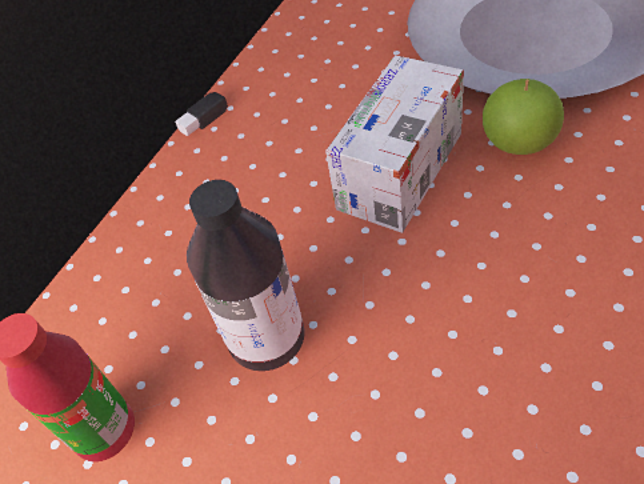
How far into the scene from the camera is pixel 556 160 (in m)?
0.600

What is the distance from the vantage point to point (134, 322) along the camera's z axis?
1.810 feet

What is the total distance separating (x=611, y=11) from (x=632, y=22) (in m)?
0.030

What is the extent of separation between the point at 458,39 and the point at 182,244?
36.8cm

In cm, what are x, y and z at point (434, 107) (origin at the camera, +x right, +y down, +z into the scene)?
(9.1, -11.1, 55.0)

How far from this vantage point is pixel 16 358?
37.8cm

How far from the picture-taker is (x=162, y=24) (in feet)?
3.400

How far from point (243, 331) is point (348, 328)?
97 mm

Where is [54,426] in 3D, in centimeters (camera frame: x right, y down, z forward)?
(-17.6, 12.1, 42.9)

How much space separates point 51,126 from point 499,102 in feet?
2.019

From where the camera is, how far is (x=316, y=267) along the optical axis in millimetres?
563

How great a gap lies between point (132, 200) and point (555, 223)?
0.385 metres

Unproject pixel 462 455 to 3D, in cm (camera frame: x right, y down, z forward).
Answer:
(9.2, 14.1, 45.7)

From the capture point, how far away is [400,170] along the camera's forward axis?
1.686 ft

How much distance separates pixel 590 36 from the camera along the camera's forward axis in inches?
27.12

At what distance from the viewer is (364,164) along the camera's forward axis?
0.526 meters

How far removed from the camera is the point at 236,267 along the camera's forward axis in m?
0.413
